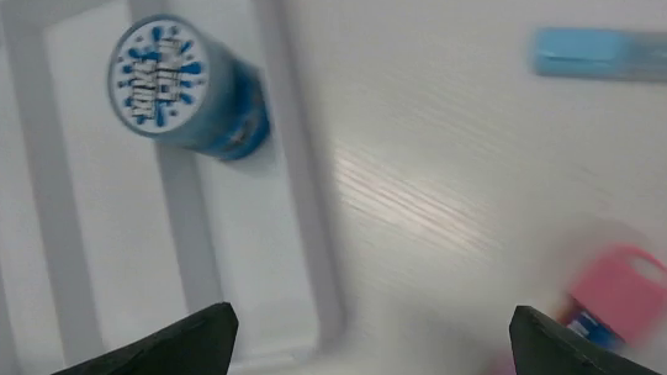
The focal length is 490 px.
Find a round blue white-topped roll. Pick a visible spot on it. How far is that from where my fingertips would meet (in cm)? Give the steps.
Where the fingertips would meet: at (370, 317), depth ~ 14.9 cm
Round blue white-topped roll: at (179, 89), depth ~ 24.3 cm
Forward = object depth - fingertip depth = 24.3 - 14.9 = 9.4 cm
Right of the fingertips ~ -10.0 cm
Down from the fingertips ~ -10.3 cm
Total distance = sqrt(forward**2 + right**2 + down**2) = sqrt(9.4**2 + (-10.0)**2 + (-10.3)**2) = 17.2 cm
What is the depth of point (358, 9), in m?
0.296
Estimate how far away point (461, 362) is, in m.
0.283
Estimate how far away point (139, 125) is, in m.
0.248
